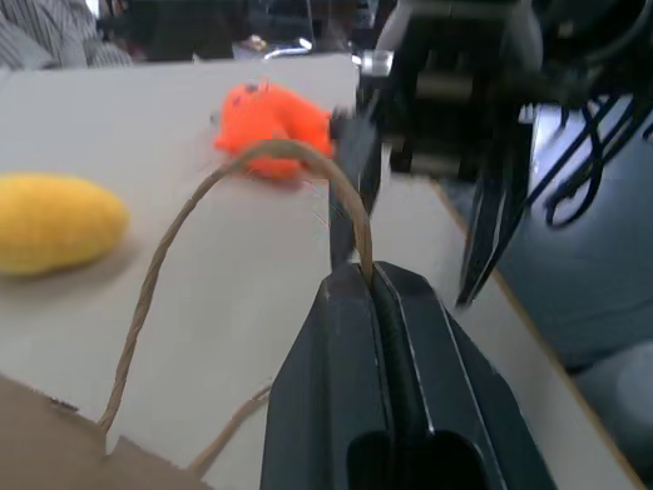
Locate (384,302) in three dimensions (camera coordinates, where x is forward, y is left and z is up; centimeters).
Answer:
(7.7, -0.9, -0.9)

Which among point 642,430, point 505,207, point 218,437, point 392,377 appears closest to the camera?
point 392,377

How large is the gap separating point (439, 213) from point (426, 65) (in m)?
0.220

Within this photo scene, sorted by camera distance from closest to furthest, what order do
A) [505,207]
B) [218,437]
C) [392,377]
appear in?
1. [392,377]
2. [505,207]
3. [218,437]

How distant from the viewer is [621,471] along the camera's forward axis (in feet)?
0.776

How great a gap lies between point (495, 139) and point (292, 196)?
0.774ft

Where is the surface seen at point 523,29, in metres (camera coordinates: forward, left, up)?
(0.169, -0.067, 0.074)

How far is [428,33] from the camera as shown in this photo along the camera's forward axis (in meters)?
0.170

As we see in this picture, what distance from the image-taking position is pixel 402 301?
7.4 cm

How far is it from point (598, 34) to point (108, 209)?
1.012 feet

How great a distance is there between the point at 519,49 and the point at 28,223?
27.9 centimetres

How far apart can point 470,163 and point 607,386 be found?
334 mm

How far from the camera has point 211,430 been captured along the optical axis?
234 millimetres

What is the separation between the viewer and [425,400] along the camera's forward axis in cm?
6.1

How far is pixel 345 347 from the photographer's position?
6.7 cm

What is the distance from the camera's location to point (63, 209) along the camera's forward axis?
300mm

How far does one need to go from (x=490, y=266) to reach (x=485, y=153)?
4.7 cm

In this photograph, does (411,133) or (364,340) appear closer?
(364,340)

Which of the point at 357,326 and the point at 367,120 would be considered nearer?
the point at 357,326

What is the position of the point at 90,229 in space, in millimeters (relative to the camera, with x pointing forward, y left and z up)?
(305, 148, 9)

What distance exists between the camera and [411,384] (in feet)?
0.205

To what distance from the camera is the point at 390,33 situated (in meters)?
0.179
